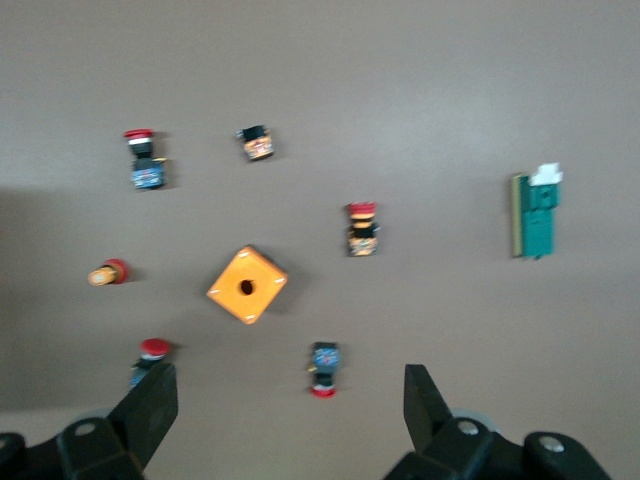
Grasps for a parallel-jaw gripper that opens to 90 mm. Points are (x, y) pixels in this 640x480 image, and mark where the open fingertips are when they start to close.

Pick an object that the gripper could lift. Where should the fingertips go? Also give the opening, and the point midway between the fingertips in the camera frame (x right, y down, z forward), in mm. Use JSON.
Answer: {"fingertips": [[104, 257], [120, 288]], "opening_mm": 50, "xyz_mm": [-302, 41, 552]}

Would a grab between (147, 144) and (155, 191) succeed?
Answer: No

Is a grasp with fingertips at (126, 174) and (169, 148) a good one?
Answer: Yes

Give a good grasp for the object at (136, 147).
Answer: [[144, 126], [151, 191]]

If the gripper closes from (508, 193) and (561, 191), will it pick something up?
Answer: Yes

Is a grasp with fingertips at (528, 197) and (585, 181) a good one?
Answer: No

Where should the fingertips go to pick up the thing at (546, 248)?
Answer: [[509, 215], [557, 210]]

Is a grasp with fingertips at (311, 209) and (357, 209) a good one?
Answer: No

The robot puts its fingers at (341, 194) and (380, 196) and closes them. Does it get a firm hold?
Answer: No

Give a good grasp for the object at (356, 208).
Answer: [[342, 227], [381, 227]]

